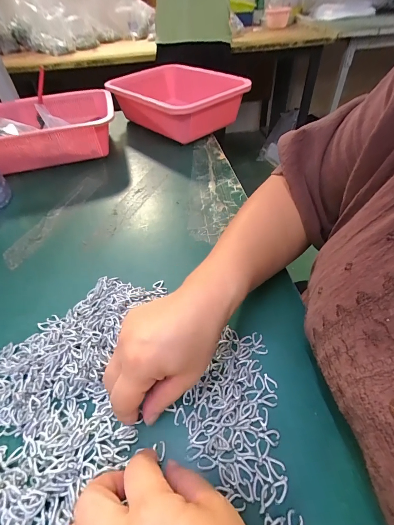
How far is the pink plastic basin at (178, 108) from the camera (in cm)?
68.2
